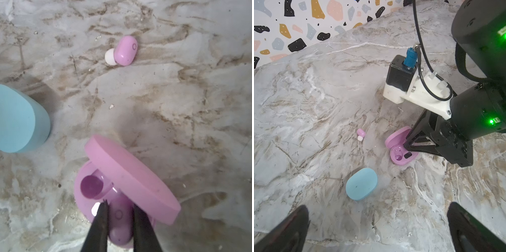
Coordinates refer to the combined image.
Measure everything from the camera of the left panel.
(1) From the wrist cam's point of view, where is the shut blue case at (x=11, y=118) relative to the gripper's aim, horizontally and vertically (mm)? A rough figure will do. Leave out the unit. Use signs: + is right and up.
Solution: -79, +29
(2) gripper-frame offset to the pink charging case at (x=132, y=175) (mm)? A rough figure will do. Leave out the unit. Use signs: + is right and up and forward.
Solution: +6, +31, -5
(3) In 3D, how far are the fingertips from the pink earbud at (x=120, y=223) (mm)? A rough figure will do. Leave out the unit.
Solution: 12
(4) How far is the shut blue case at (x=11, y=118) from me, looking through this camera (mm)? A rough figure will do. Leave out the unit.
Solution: 125
